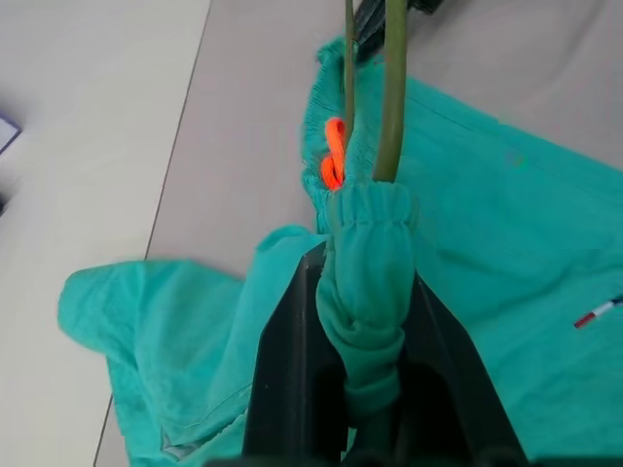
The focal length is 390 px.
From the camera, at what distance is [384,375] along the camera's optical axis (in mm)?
60

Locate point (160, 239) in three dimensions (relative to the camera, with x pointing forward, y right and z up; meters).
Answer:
(0.301, -0.120, -0.005)

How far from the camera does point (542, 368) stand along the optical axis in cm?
19.8

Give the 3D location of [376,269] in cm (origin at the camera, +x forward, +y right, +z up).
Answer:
(6.1, 1.0, -0.6)

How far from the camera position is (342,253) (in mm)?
63

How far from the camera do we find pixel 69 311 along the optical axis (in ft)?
0.915

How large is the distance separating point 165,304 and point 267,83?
7.96 inches

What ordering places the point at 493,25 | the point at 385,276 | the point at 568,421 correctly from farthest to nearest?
1. the point at 493,25
2. the point at 568,421
3. the point at 385,276

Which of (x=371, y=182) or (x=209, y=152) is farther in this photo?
(x=209, y=152)

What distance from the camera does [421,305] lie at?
6.7cm

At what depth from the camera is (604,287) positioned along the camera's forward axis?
0.205 m

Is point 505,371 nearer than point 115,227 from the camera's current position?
Yes

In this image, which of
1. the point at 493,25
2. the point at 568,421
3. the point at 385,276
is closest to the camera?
the point at 385,276

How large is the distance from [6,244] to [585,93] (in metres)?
0.481

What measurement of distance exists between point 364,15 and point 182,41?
19.7cm

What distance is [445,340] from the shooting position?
61 millimetres

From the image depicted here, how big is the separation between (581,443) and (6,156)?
0.533 m

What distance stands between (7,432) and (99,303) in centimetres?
11.2

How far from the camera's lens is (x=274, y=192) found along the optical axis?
0.287 metres

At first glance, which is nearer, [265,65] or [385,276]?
[385,276]

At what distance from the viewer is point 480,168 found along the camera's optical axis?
24.7 centimetres

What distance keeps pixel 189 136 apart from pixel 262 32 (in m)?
0.124

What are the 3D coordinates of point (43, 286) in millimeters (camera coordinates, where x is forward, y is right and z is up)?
(315, -224, -44)
